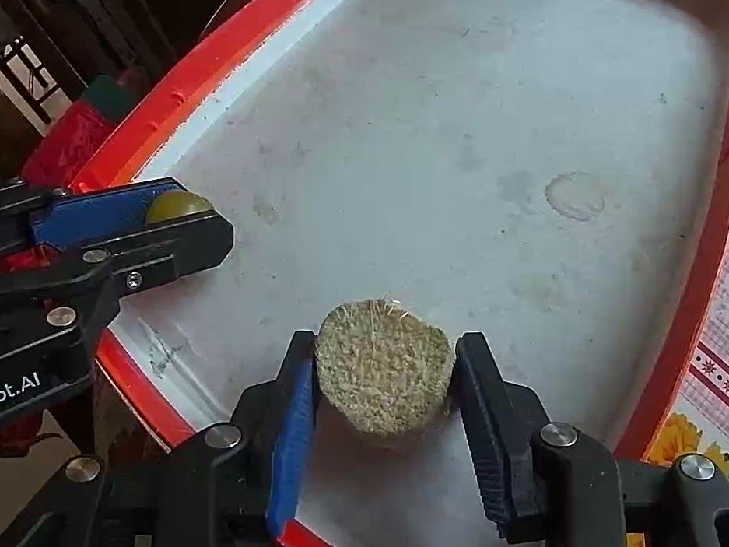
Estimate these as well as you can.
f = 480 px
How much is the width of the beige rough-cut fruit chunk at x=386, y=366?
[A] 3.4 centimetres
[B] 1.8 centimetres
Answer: A
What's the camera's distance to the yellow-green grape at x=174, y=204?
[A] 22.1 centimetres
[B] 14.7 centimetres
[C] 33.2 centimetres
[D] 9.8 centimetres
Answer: B
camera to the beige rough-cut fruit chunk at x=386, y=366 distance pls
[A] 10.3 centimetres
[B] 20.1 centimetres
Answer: A
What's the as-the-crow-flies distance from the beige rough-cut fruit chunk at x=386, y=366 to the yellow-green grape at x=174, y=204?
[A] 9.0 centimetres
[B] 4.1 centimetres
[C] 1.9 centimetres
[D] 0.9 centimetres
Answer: A
